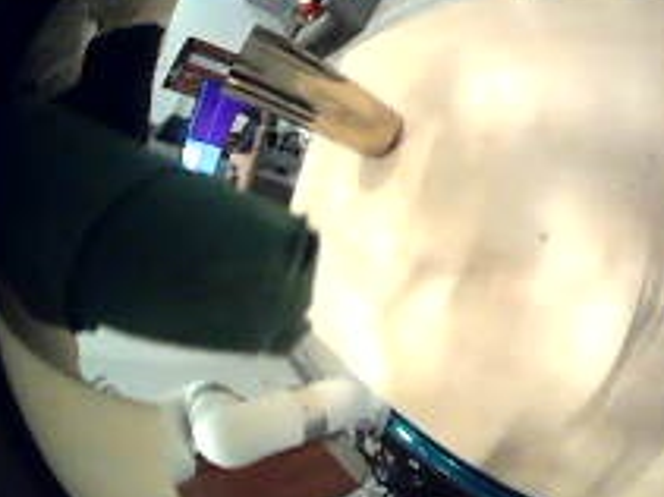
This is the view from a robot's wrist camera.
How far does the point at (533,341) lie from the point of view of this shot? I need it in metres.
0.174 m, roughly.
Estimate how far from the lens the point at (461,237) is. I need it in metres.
It's roughly 0.261 m from the lens.
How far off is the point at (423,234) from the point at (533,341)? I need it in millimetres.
They're about 198 mm apart.
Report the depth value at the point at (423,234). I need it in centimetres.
31.2 cm, roughly.
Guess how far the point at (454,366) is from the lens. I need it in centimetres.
Around 24.9 cm.
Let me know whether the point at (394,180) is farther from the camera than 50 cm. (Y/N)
N.
